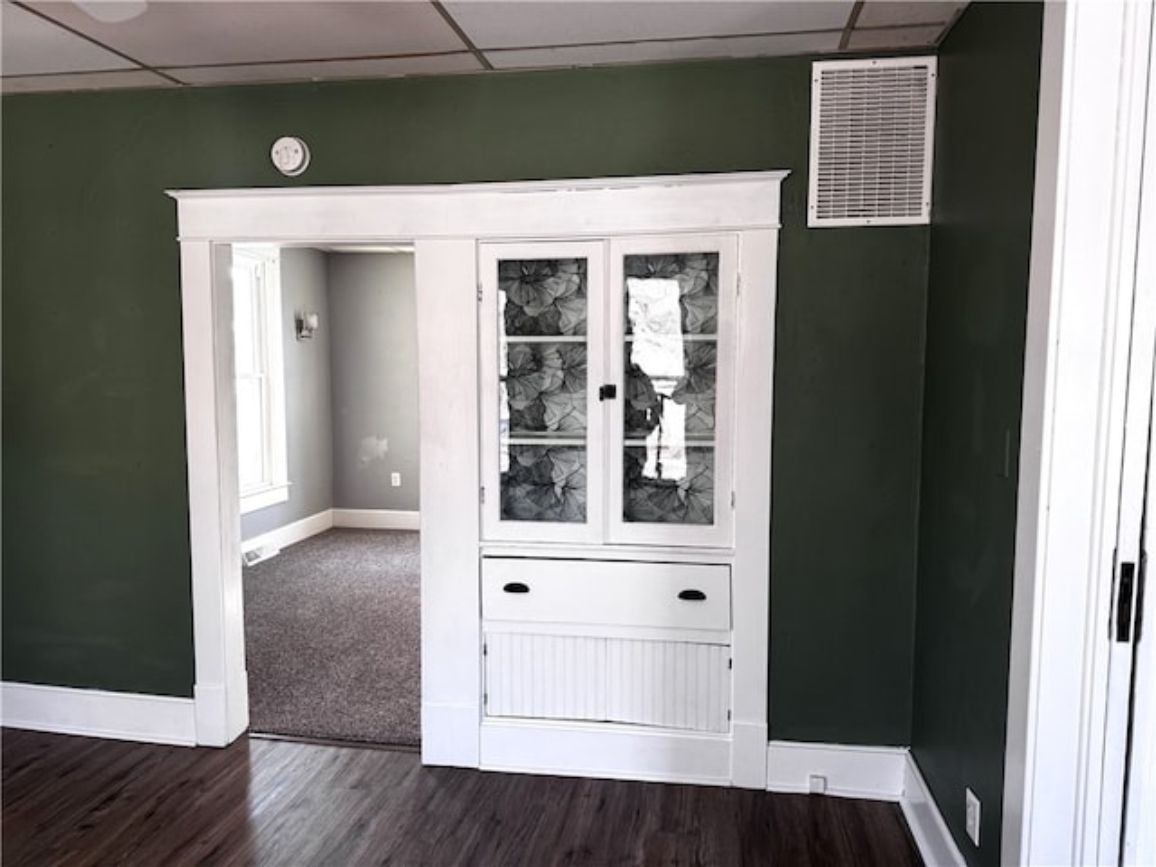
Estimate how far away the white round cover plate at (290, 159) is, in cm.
278.1
